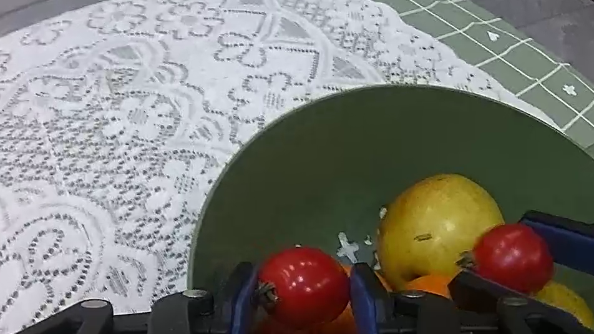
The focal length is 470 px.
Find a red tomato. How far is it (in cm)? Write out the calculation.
Location: (302, 283)
Edges: (293, 248), (314, 325)
Size in the image = √((314 - 293)² + (325 - 248)²) = 80 px
Actual size ≈ 2.6 cm
Distance from the camera = focal length × actual size / size in the image = 470 × 2.6 / 80 = 15.3 cm
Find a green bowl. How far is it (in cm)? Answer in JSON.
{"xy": [319, 173], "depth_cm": 21.4}
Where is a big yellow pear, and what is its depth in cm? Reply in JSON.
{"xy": [440, 216], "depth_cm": 19.4}
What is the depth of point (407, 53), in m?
0.39
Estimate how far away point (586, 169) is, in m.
0.20
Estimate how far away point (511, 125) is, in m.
0.22
